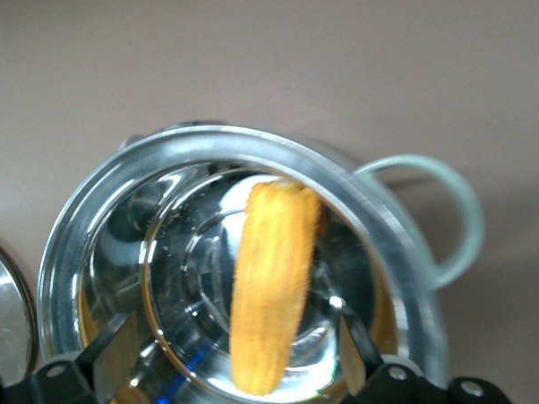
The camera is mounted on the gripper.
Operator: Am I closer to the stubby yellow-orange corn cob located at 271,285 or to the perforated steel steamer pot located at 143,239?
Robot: I'd say the stubby yellow-orange corn cob.
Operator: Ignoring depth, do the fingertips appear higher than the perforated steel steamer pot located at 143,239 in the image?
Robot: No.
